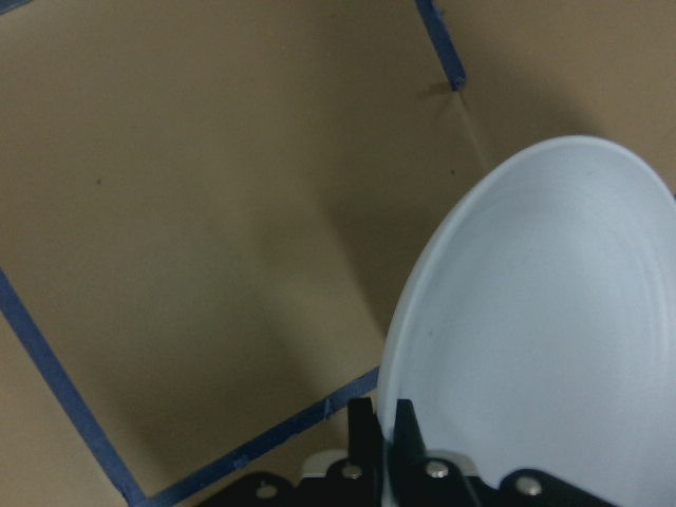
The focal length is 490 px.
Question: Of the surface at [437, 100] and the surface at [589, 300], which lies nearer to the camera?
Answer: the surface at [589, 300]

Question: Check which of the surface at [390, 141] and the surface at [524, 392] is farther from the camera.
Answer: the surface at [390, 141]

Question: distance from camera to the surface at [493, 194], in centimetres?
Answer: approx. 18.1 centimeters

Question: Checking: how far is the surface at [22, 40] from my camera right now, in centimetres?
Answer: approx. 21.9 centimeters

